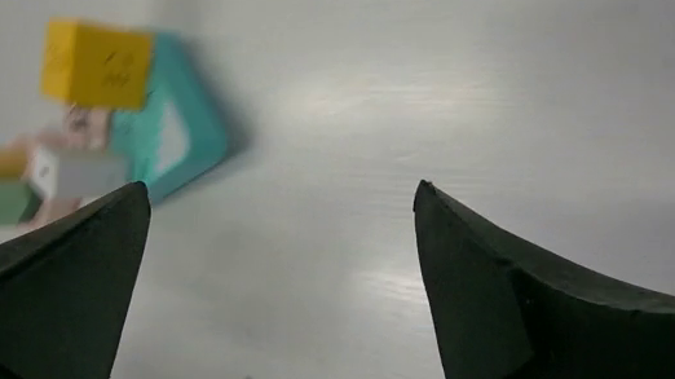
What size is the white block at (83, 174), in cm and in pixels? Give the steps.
True size ≈ 7.5 cm
Opposite edges: (31, 170), (127, 179)
Size in the image = √((127 - 31)² + (179 - 170)²) = 96 px
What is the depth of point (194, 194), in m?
0.412
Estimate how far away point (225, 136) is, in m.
0.391
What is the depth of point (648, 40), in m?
0.240
